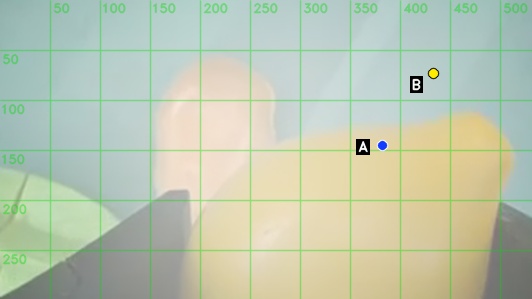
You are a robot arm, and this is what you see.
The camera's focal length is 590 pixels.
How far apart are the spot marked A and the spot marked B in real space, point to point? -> 15.3 centimetres
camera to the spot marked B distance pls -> 22.4 centimetres
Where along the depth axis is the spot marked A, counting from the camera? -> 8.2 centimetres
